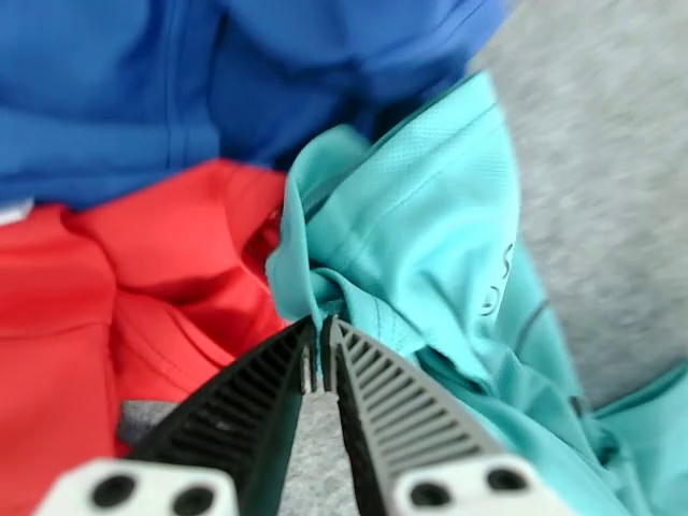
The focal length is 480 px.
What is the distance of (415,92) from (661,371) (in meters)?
0.167

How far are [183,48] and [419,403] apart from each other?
0.147m

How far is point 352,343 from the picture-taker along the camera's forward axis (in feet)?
0.390

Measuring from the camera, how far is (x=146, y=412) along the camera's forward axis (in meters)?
0.187

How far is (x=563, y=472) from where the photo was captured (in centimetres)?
17.2

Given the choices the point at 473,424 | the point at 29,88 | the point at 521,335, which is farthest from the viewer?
the point at 521,335

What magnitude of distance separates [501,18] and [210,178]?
0.376ft

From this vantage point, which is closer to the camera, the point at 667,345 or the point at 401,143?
the point at 401,143

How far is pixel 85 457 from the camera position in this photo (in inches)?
5.43

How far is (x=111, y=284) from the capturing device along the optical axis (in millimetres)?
151

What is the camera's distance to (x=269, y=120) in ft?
0.595

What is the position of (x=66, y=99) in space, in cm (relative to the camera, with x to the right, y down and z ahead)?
(-8.7, -5.0, 15.2)

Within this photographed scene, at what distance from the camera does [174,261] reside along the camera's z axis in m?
0.161

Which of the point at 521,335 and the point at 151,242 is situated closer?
the point at 151,242

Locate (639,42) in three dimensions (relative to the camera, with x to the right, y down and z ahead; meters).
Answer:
(0.127, -0.093, 0.209)

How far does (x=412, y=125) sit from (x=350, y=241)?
0.044m

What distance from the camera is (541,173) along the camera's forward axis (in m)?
0.207

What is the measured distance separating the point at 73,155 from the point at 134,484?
0.111m

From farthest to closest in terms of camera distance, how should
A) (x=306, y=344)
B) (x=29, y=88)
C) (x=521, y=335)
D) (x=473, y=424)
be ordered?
(x=521, y=335), (x=29, y=88), (x=306, y=344), (x=473, y=424)

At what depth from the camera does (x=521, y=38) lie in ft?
0.662

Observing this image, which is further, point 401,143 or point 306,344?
point 401,143

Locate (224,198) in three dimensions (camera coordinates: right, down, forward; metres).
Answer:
(-0.039, -0.020, 0.156)

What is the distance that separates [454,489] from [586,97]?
0.625 ft
